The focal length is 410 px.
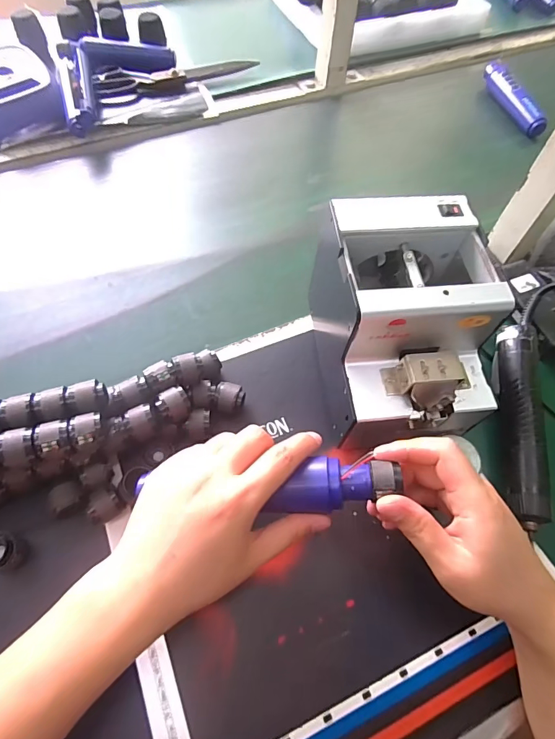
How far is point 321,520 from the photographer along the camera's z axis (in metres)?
0.29

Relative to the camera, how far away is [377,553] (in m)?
0.36

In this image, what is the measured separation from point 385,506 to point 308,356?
0.20 metres

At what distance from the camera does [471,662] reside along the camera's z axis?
31.4 cm

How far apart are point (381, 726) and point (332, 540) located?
129 millimetres

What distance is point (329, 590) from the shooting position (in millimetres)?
339

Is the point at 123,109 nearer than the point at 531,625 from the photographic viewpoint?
No

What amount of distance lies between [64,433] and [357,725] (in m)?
0.30

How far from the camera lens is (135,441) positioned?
0.35 m

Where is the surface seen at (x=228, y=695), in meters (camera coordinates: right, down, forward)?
(-0.037, 0.242, 0.304)

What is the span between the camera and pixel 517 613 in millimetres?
259

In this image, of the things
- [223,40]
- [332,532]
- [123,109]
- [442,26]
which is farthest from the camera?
[223,40]

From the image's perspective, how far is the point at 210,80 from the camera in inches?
27.19

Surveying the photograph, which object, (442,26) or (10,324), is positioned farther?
(442,26)

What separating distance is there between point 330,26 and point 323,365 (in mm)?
562

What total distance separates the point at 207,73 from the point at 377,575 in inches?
30.89

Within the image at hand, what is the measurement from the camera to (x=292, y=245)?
50.9 centimetres

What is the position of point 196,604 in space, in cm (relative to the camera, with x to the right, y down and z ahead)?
(-5.0, 14.5, 25.3)

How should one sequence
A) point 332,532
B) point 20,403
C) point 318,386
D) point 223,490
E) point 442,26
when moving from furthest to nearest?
point 442,26, point 318,386, point 332,532, point 20,403, point 223,490

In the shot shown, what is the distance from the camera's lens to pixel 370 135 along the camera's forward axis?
2.277 feet

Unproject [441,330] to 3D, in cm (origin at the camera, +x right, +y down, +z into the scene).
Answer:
(14.0, -3.3, 35.0)

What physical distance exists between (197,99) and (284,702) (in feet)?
2.58

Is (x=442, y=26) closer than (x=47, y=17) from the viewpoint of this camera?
No
